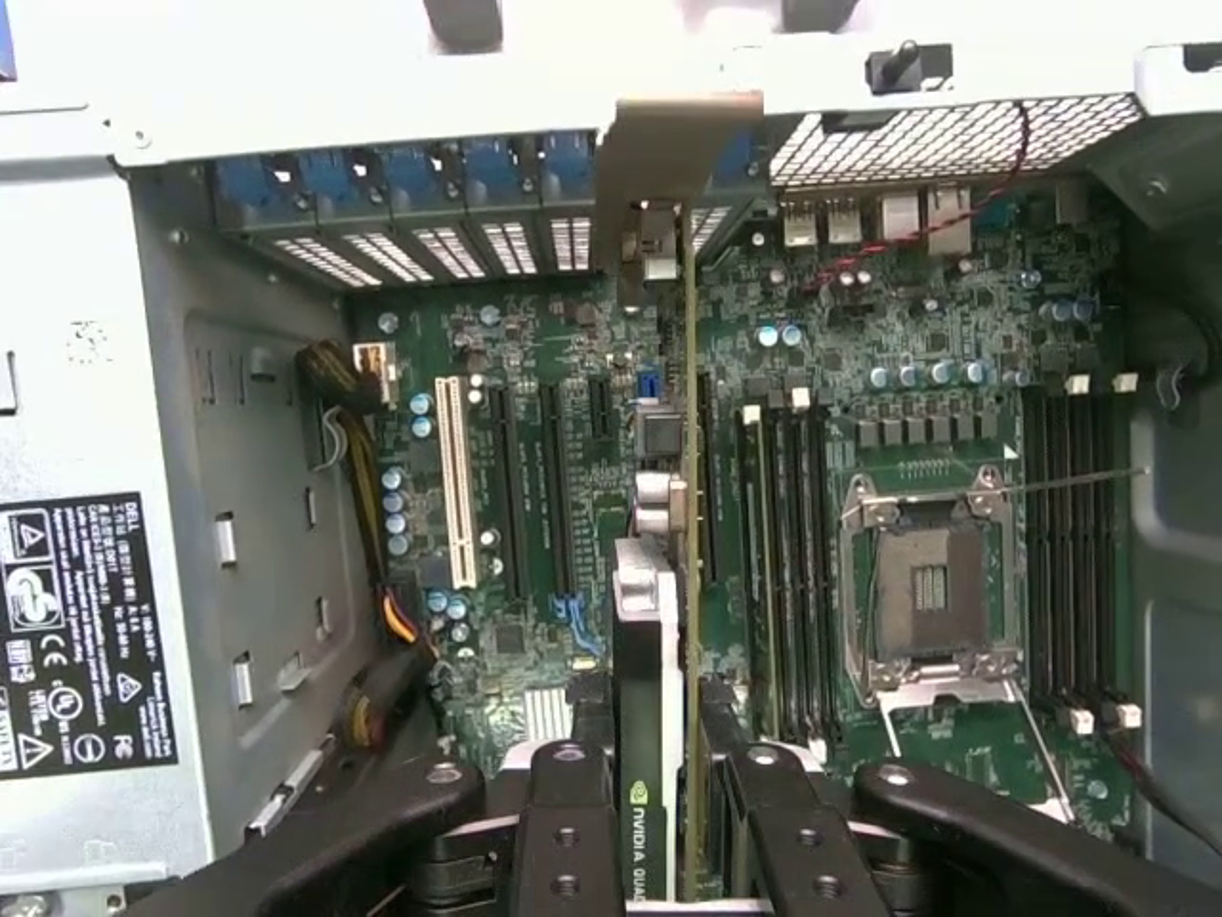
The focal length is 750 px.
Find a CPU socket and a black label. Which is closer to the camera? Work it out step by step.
CPU socket: at (927, 558), depth ≈ 32.3 cm
Black label: at (83, 667), depth ≈ 17.1 cm
Compare the depths: 17.1 < 32.3
Closer to the camera: black label
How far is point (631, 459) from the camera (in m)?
0.318
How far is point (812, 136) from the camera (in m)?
0.224
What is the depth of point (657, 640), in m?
0.129
